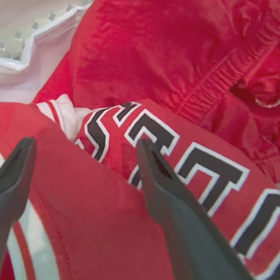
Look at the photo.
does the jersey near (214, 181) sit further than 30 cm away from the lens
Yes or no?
No

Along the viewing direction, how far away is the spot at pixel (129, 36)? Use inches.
Approximately 6.1 in

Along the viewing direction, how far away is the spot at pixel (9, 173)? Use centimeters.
Approximately 7.8 cm

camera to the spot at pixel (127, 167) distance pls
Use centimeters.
Approximately 13.0 cm

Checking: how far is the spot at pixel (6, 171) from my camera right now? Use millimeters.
Approximately 78 mm

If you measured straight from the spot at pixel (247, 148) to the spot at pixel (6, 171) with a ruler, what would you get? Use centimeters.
Approximately 15.0 cm

